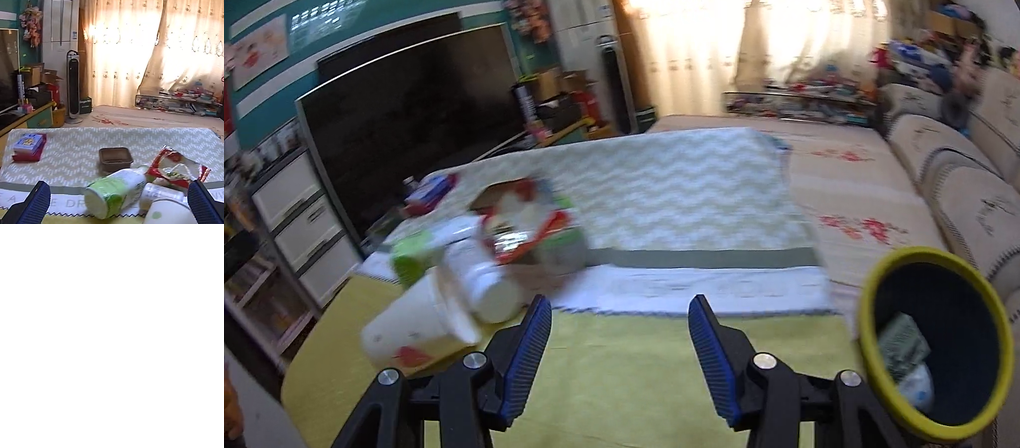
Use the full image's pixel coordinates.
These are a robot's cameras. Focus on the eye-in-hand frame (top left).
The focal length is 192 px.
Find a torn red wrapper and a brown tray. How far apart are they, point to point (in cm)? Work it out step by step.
Torn red wrapper: at (171, 168), depth ≈ 33.0 cm
Brown tray: at (116, 158), depth ≈ 41.0 cm
Difference in the image plane ≈ 9.8 cm
Depth difference = 41.0 - 33.0 = 8.0 cm
Total distance = √(difference in the image plane² + depth difference²) = √(9.8² + 8.0²) = 12.7 cm
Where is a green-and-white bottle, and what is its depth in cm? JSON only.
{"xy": [114, 193], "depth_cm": 27.3}
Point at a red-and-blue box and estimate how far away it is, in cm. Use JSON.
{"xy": [29, 146], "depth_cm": 42.9}
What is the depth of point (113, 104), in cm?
304.8
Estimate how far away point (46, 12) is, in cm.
206.6
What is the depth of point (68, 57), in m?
2.28
